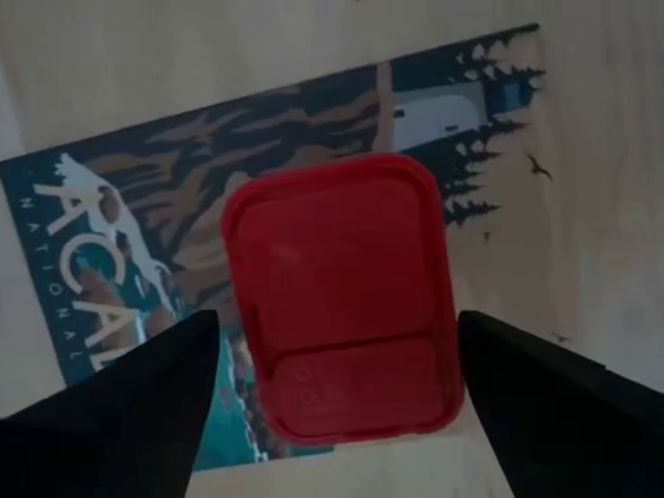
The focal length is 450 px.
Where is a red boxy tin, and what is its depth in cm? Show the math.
Pixel: (343, 293)
Endpoints: (323, 165), (367, 440)
Apparent span = sqrt((367 - 323)^2 + (440 - 165)^2) = 278 px
Actual span: about 6.4 cm
Distance = focal length * actual span / apparent span = 450 * 6.4 / 278 = 10.4 cm
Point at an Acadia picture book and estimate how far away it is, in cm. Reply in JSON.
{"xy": [112, 263], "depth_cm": 19.1}
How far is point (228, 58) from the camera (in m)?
0.17
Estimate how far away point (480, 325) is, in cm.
9.5
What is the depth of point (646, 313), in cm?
18.3
